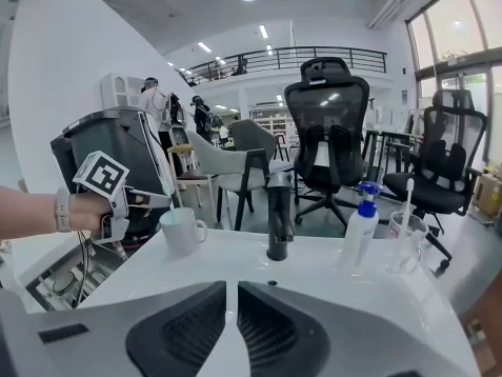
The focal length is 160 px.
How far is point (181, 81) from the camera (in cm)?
328.4
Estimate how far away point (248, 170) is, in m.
0.822
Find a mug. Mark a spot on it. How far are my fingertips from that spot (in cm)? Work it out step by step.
Where the fingertips would meet: at (221, 280), depth ≈ 10.7 cm
Mug: at (178, 232), depth ≈ 33.0 cm
Forward = object depth - fingertip depth = 33.0 - 10.7 = 22.3 cm
Right of the fingertips ≈ -10.7 cm
Down from the fingertips ≈ 0.4 cm
Straight-line distance = √(forward² + right² + down²) = √(22.3² + (-10.7)² + 0.4²) = 24.7 cm
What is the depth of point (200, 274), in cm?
30.3
